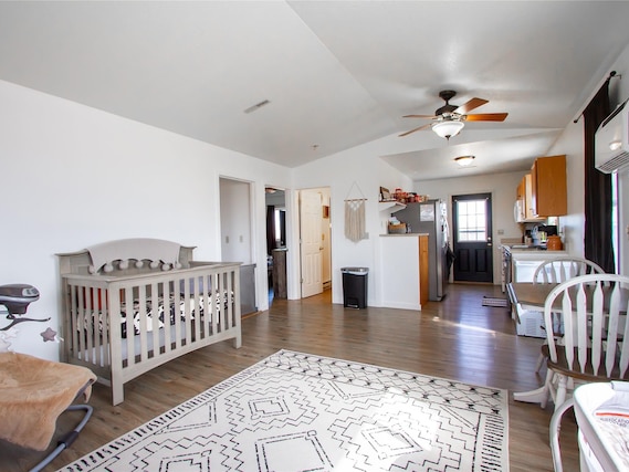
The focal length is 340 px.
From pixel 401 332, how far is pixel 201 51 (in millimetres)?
3491

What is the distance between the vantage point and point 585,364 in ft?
5.97

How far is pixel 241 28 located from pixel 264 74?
623 millimetres

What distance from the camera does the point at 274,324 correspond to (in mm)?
4433

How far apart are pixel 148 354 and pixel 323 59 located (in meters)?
2.91

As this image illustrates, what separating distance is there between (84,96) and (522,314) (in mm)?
4851

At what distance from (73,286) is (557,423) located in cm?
306

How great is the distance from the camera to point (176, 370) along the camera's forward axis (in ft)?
9.66

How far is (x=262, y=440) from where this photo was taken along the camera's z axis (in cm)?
194

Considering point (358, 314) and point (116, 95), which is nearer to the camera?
point (116, 95)

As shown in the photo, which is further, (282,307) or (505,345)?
(282,307)

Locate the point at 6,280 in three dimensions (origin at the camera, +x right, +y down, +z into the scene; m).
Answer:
(-2.27, 0.33, 2.38)

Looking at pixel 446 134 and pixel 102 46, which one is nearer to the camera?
pixel 102 46

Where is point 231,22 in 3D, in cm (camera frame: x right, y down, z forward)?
(-58, -149, 234)

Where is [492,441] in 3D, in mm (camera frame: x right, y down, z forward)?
(996, 1156, 1945)

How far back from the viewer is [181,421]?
6.98ft

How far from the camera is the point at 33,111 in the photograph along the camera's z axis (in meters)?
2.55

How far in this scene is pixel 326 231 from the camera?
7.38 m

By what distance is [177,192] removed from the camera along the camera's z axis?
12.4 feet

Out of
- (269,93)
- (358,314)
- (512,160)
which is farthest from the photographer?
(512,160)

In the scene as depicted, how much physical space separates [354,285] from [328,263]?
2.18m

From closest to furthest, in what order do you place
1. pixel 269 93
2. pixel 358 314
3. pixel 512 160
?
pixel 269 93 < pixel 358 314 < pixel 512 160

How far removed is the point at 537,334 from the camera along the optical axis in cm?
377
